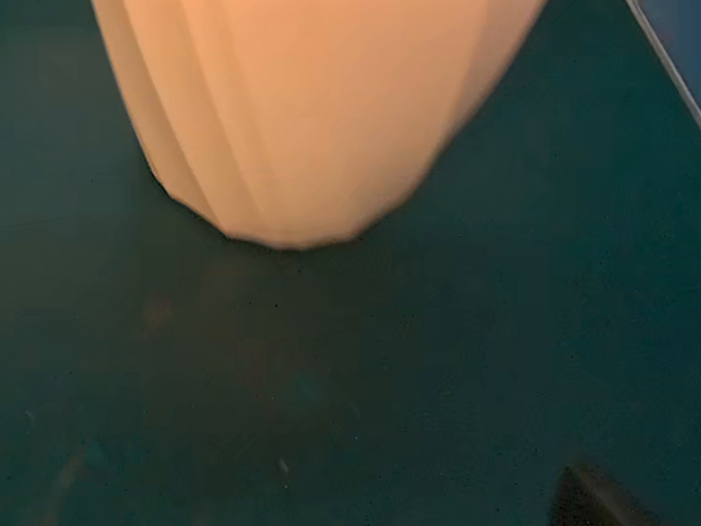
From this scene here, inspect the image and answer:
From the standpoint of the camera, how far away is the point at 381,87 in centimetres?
21.1

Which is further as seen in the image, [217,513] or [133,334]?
[133,334]

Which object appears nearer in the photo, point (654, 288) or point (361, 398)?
point (361, 398)

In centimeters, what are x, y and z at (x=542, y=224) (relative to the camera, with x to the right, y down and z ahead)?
(9.0, -2.1, 35.7)

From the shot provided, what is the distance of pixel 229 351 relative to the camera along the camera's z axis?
29.3 cm

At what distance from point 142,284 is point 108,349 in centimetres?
3.2

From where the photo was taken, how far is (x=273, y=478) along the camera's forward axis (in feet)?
0.901

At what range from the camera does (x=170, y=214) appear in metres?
0.317

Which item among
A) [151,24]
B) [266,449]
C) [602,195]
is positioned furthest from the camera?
[602,195]

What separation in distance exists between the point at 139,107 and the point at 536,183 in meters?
0.212

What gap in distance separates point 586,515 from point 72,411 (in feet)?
0.725

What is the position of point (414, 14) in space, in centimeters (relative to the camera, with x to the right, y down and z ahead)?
(1.7, -6.5, 18.3)

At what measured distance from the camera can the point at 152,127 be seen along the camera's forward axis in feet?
0.857

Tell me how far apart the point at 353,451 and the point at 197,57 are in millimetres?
163

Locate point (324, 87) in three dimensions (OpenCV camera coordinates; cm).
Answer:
(-0.9, -5.2, 20.5)

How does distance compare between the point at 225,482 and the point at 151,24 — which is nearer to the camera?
the point at 151,24

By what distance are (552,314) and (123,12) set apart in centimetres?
23.0

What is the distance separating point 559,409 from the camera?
1.031 ft

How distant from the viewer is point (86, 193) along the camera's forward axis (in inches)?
12.27

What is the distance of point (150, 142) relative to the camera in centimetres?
28.0

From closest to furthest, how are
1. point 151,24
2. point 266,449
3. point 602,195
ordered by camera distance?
point 151,24, point 266,449, point 602,195

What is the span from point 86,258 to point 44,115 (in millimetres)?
88

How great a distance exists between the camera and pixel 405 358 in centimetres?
31.0
